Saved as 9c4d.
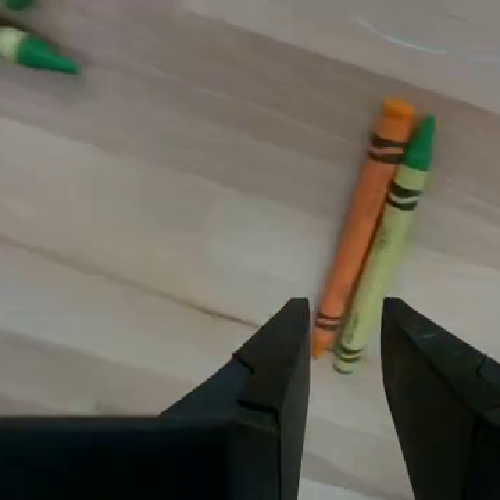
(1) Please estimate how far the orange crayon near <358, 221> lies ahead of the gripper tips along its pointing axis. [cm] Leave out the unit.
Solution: 3.3
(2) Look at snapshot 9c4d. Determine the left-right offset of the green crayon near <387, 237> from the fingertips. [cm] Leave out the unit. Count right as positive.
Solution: 1.1
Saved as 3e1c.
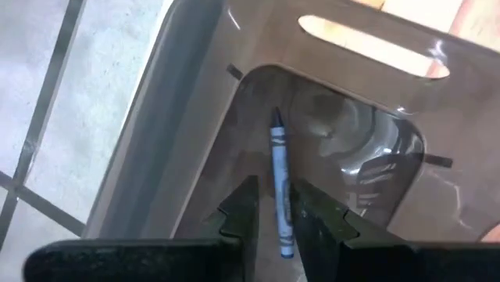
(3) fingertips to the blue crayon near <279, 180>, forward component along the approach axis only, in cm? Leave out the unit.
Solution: 4.1
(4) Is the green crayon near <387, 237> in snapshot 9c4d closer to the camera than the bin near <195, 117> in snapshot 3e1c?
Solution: yes
